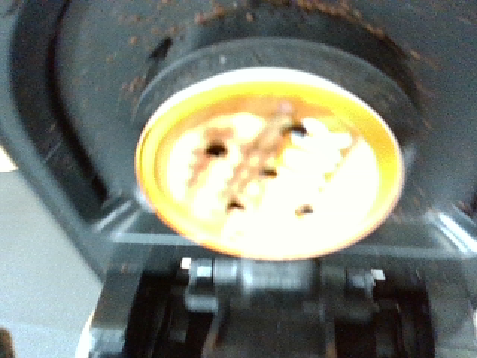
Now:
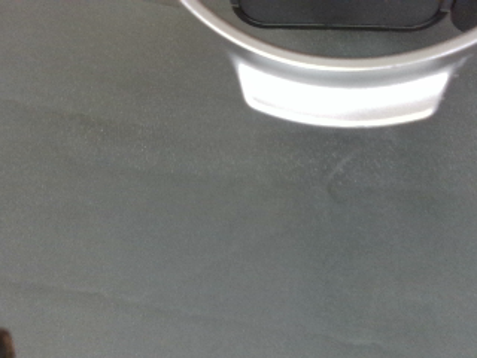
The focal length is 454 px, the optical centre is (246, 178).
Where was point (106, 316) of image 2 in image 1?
out of view
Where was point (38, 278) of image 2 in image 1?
out of view
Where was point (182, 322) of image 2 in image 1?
out of view
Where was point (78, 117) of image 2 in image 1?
out of view
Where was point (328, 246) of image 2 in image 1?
out of view
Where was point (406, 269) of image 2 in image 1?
out of view
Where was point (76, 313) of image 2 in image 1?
out of view
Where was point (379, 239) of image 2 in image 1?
out of view
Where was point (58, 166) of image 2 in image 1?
out of view
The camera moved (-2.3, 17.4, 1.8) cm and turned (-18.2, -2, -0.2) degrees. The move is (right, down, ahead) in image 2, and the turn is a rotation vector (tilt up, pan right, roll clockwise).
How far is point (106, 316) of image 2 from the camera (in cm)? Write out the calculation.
In image 1: out of view, so can't triangulate
Depth by eye ≈ 31.6 cm
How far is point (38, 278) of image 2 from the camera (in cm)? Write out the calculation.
In image 1: out of view, so can't triangulate
Depth by eye ≈ 32.9 cm
